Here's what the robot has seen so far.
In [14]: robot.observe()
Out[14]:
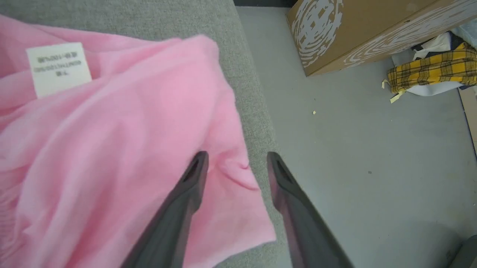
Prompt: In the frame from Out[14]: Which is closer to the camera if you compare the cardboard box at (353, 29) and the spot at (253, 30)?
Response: It's the cardboard box at (353, 29).

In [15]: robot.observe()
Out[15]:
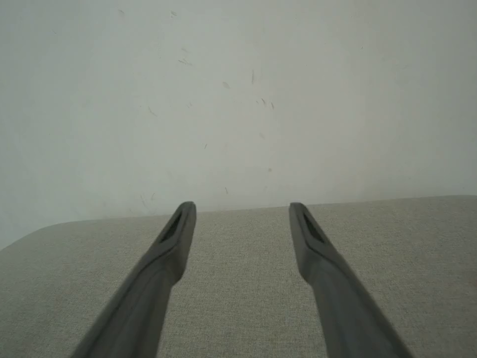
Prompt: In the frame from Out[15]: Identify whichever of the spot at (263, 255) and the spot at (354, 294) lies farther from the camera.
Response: It's the spot at (263, 255).

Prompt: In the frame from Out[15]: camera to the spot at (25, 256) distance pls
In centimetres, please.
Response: Maybe 49.1 cm.

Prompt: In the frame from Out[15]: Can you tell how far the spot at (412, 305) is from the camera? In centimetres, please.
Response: Roughly 24.0 cm from the viewpoint.

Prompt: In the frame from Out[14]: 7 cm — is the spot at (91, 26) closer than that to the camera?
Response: No.

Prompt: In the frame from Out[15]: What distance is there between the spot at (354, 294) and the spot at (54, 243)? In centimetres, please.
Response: approx 63.0 cm

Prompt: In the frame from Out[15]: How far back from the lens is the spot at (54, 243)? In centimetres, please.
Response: About 51.9 cm.

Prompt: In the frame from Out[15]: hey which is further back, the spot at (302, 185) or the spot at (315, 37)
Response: The spot at (302, 185) is further.

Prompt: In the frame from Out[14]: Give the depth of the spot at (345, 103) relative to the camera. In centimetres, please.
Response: About 70.4 cm from the camera.

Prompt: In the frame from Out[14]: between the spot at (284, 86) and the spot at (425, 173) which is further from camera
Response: the spot at (425, 173)

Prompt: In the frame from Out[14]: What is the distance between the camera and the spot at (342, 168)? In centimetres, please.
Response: 63.1 cm from the camera.

